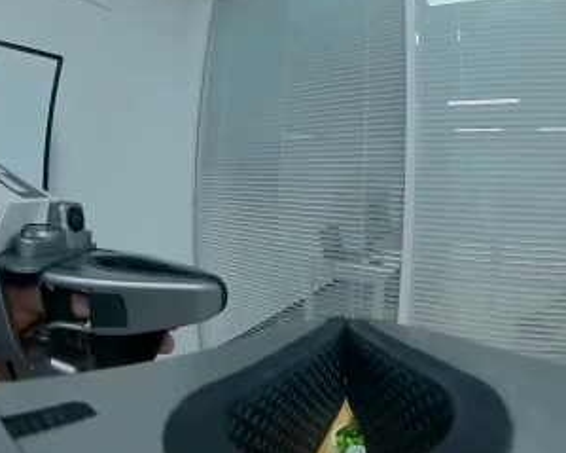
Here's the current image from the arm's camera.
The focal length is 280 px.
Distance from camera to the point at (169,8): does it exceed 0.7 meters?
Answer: yes
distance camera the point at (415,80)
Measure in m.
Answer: 0.842 meters
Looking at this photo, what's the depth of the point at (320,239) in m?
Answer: 1.171 meters
